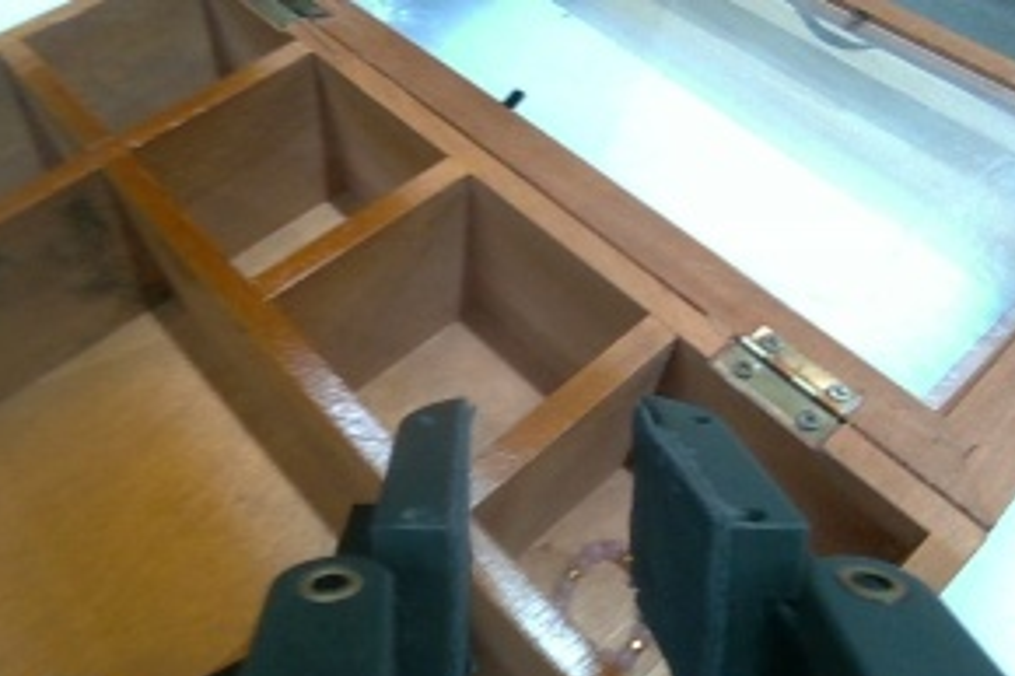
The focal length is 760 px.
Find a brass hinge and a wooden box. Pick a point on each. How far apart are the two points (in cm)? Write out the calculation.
Brass hinge: at (768, 369), depth ≈ 14.6 cm
Wooden box: at (183, 236), depth ≈ 16.7 cm
Offset across the image ≈ 12.5 cm
Depth offset = 16.7 - 14.6 = 2.1 cm
Straight-line distance = √(offset across the image² + depth offset²) = √(12.5² + 2.1²) = 12.7 cm
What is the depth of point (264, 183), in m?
0.218
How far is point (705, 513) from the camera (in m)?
0.076
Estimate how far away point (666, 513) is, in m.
0.088
